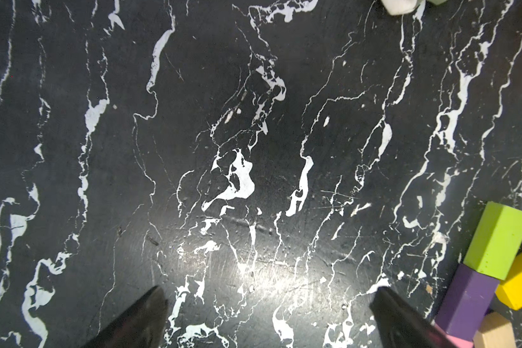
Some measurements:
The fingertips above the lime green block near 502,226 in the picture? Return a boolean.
false
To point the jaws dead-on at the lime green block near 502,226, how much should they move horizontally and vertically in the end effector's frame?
right 0.201 metres; down 0.031 metres
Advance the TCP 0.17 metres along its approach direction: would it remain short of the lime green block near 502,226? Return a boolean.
false
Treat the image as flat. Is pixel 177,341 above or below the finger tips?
below
